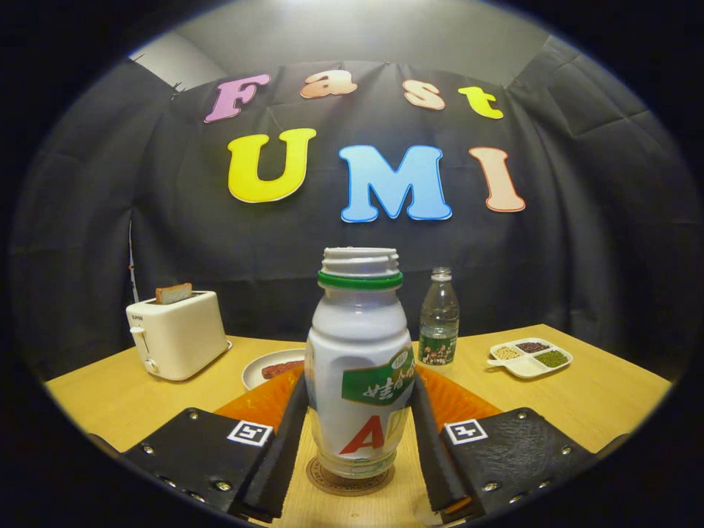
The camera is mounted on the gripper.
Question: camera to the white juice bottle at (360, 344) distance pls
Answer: The white juice bottle at (360, 344) lies at roughly 0.094 meters from the camera.

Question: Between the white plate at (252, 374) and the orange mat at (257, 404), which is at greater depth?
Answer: Comparing the white plate at (252, 374) with the orange mat at (257, 404), the object at greater depth is the white plate.

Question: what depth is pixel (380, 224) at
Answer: Along the camera's viewing axis, pixel (380, 224) is 0.698 meters out.

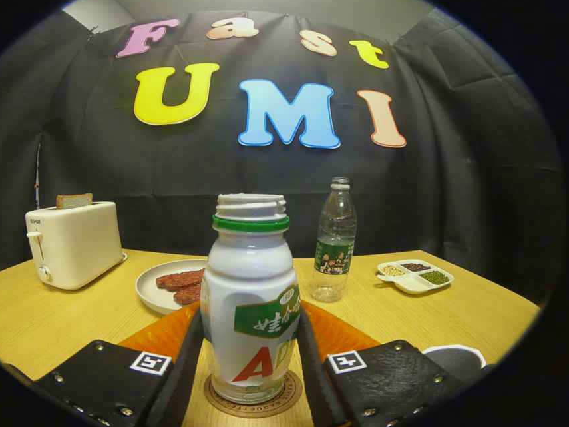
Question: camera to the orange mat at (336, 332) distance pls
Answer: The orange mat at (336, 332) lies at roughly 0.096 meters from the camera.

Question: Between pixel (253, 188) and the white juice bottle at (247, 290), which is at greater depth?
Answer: Comparing pixel (253, 188) with the white juice bottle at (247, 290), the object at greater depth is pixel (253, 188).

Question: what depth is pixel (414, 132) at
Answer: Along the camera's viewing axis, pixel (414, 132) is 0.760 meters out.

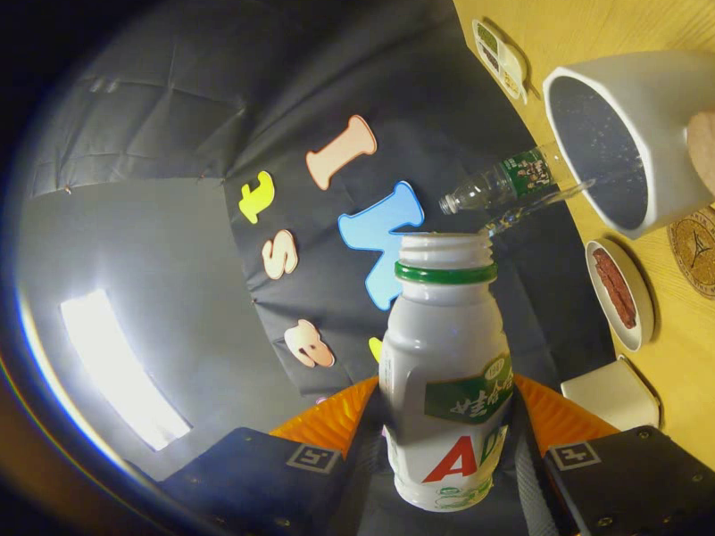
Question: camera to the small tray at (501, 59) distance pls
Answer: The small tray at (501, 59) lies at roughly 0.319 meters from the camera.

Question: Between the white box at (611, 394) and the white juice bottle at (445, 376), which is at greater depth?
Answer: Comparing the white box at (611, 394) with the white juice bottle at (445, 376), the object at greater depth is the white box.

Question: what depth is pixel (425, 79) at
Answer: Along the camera's viewing axis, pixel (425, 79) is 0.699 meters out.

